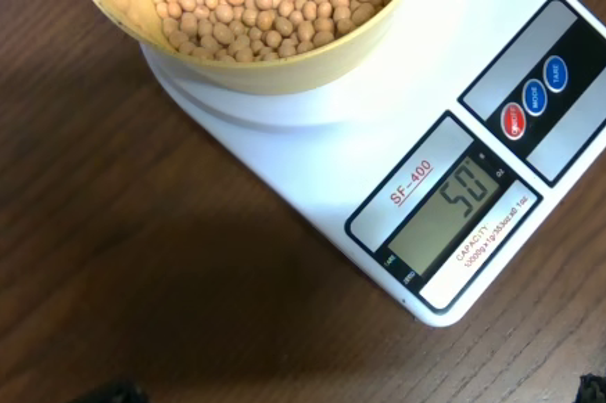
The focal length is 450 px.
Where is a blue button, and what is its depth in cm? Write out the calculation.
Location: (555, 72)
Edges: (556, 56), (556, 92)
Size in the image = 92 - 56 = 36 px
Actual size ≈ 1.6 cm
Distance = focal length × actual size / size in the image = 450 × 1.6 / 36 = 20.0 cm
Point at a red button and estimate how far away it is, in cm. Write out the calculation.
Location: (513, 122)
Edges: (513, 103), (513, 139)
Size in the image = 139 - 103 = 36 px
Actual size ≈ 1.5 cm
Distance = focal length × actual size / size in the image = 450 × 1.5 / 36 = 18.8 cm
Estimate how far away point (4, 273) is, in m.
0.191
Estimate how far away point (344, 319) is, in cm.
18.7
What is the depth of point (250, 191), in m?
0.194
